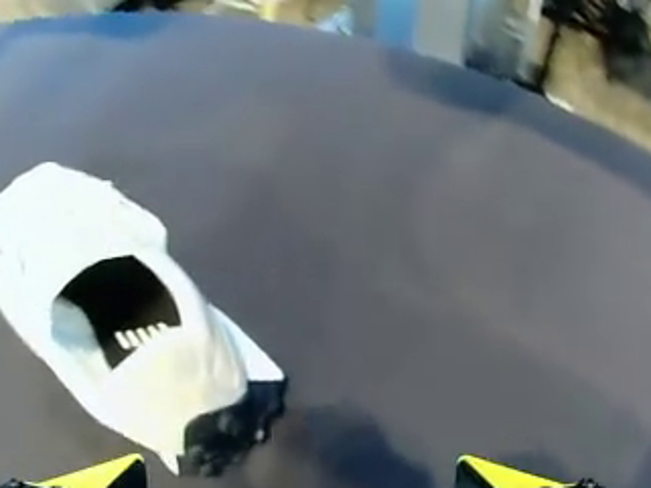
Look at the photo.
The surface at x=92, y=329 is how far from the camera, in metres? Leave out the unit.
0.228
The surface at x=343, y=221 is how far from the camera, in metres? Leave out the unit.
0.313
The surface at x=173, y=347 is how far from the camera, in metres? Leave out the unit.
0.158
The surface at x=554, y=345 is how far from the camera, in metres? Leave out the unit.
0.253
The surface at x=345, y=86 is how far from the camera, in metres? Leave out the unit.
0.391
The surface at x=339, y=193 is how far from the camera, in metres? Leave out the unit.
0.326
